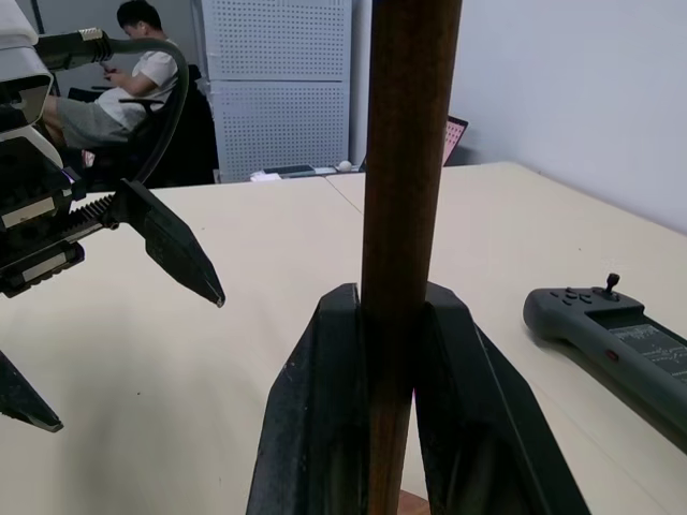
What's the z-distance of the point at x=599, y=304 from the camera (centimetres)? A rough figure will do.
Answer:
about 31 centimetres
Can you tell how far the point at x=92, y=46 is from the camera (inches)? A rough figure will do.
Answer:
about 6 inches
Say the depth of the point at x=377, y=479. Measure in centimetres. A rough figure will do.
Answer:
about 9 centimetres
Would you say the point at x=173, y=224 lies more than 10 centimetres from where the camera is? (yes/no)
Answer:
yes
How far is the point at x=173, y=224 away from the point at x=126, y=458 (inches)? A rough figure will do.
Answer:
about 5 inches
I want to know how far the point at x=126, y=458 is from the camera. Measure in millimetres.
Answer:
about 220 millimetres
